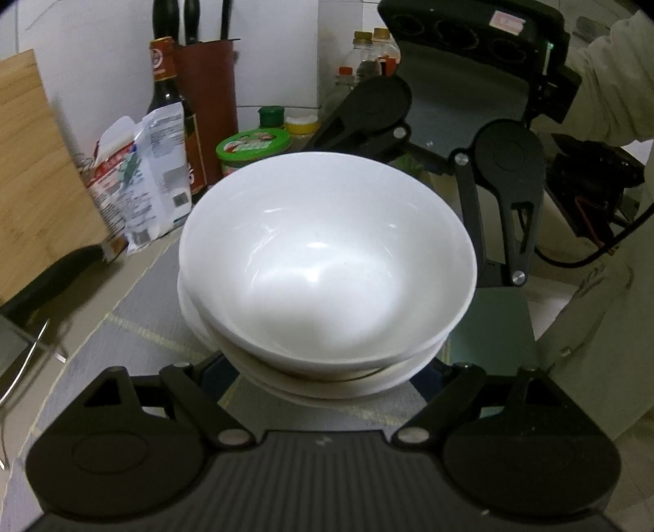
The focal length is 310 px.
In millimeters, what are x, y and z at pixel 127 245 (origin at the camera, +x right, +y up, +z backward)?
(-249, 35, -329)

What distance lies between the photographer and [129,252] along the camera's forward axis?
0.324 m

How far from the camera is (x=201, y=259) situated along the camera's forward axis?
10.6 cm

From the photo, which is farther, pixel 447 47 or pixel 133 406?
pixel 447 47

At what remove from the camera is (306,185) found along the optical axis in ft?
0.476

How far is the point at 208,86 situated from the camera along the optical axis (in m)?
0.348

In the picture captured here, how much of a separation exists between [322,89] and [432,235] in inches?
15.62

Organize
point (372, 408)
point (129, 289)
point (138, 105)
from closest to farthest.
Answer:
point (372, 408) < point (129, 289) < point (138, 105)

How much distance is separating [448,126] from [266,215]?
108 millimetres

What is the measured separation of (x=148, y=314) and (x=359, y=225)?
222 millimetres

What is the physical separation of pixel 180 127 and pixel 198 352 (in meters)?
0.264

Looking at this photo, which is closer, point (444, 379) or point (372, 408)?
point (444, 379)

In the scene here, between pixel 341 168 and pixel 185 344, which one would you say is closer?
pixel 341 168

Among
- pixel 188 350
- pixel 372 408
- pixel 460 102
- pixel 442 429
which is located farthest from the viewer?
pixel 188 350

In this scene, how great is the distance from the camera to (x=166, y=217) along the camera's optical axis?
13.06 inches

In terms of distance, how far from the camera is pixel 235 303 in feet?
0.407

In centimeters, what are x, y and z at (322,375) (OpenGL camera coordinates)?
(0.0, -2.9, -8.4)

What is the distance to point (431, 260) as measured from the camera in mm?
128

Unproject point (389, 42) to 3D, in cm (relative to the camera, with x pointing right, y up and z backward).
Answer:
(13.1, 45.7, -46.6)

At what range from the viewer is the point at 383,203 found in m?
0.144

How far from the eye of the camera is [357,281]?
0.498 ft

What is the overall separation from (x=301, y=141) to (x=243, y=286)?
13.11 inches

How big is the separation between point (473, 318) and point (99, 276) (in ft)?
1.345
